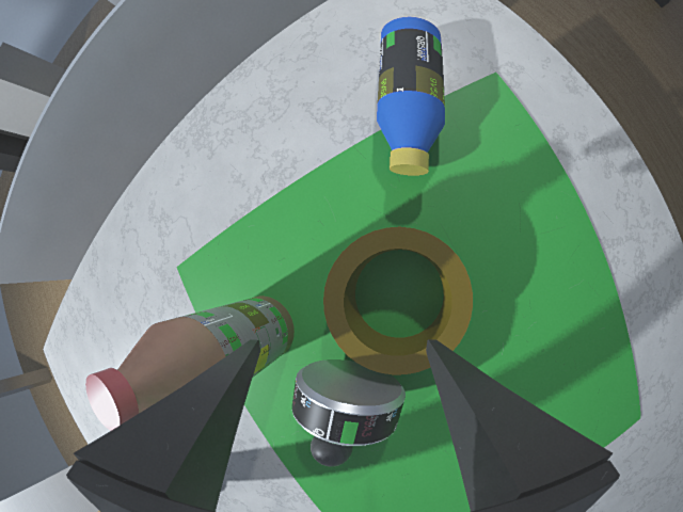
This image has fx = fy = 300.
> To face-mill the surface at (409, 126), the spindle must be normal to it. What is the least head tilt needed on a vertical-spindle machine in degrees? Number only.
29
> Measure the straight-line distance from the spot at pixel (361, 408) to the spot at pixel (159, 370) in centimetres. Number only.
12.3
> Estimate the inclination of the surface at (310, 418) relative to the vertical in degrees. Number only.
63
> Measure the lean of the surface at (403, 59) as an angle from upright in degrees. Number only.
79
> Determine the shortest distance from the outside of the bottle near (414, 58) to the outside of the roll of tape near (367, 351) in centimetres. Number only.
4.6
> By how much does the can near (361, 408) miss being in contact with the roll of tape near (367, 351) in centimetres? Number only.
1.3
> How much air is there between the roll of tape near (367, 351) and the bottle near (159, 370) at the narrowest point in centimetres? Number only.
4.8
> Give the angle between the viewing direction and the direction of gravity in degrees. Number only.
13
